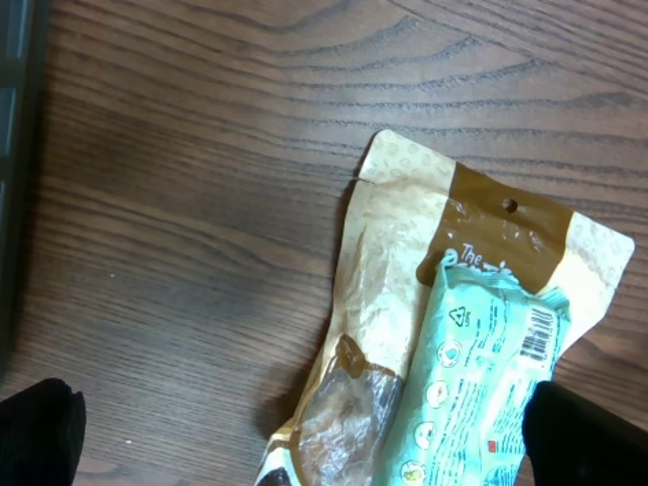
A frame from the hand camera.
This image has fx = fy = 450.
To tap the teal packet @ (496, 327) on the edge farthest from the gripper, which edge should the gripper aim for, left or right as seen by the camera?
Right.
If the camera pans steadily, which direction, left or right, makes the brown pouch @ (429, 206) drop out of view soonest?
Left.
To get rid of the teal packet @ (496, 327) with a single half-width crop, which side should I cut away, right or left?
Right.
